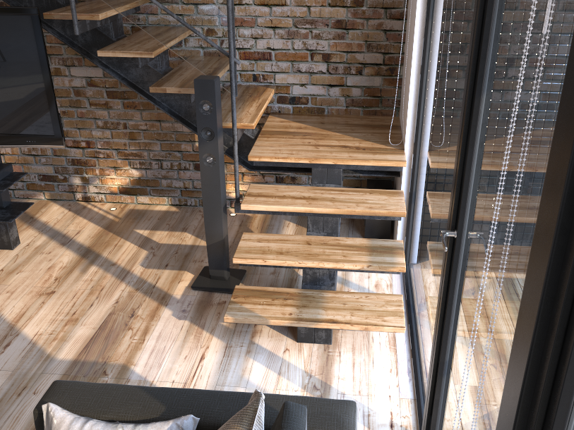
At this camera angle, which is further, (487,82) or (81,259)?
(81,259)

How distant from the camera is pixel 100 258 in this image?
3992mm

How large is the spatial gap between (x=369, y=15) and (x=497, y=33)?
248cm

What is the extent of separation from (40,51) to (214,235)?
1331 mm

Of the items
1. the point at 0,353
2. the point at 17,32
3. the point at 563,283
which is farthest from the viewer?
the point at 17,32

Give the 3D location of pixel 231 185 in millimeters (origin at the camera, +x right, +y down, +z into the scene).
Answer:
(-408, -213, 4606)

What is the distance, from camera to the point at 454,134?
2189 millimetres

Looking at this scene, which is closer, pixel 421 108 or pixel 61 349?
pixel 61 349

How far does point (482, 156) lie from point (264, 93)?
8.18 ft

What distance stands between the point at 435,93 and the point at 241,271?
1617mm

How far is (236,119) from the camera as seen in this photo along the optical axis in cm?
334

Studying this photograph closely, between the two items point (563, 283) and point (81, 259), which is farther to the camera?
point (81, 259)

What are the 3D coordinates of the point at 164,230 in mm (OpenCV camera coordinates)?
(-844, 111, 4348)

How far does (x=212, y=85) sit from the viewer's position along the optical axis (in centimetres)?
318

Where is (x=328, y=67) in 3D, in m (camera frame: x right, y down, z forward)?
(0.28, -0.97, 4.17)

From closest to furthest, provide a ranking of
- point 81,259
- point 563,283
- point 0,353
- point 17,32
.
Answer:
point 563,283 → point 0,353 → point 17,32 → point 81,259

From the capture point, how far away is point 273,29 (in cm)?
411

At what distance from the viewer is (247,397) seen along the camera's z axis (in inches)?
76.4

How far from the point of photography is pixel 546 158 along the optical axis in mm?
1153

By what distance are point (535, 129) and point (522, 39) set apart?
10.3 inches

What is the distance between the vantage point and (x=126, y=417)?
1877 mm

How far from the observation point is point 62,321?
3.35 metres

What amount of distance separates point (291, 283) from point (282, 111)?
128 cm
